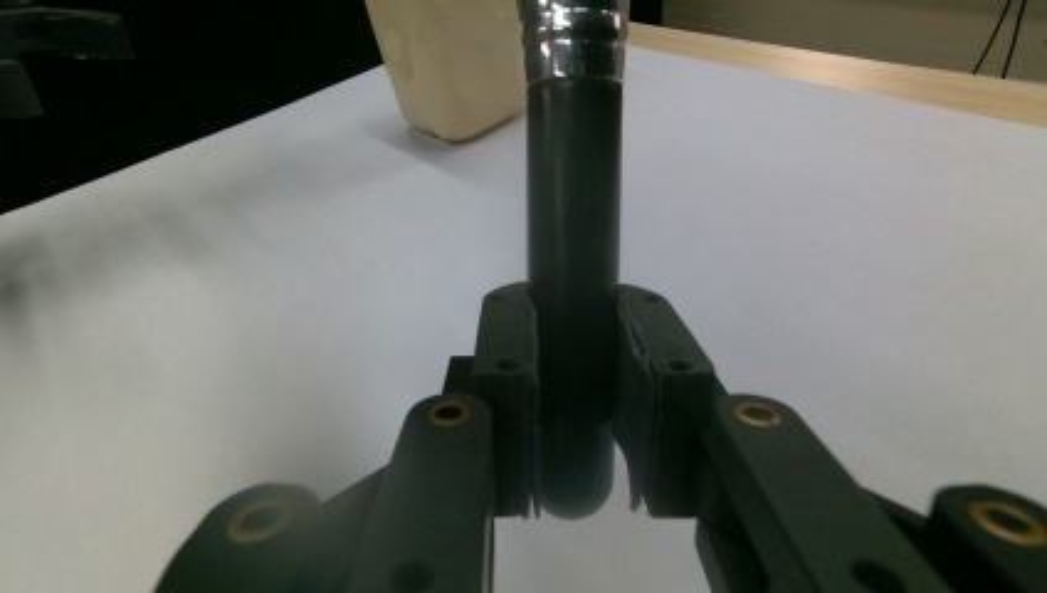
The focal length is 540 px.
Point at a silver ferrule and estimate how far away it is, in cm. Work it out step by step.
Location: (571, 28)
Edge pixels: (524, 42), (623, 42)
Apparent size = 623 - 524 = 99 px
Actual size: about 1.4 cm
Distance from the camera = focal length * actual size / apparent size = 540 * 1.4 / 99 = 7.6 cm
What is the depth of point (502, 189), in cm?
32.9
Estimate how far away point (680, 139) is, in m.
0.337
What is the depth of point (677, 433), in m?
0.072
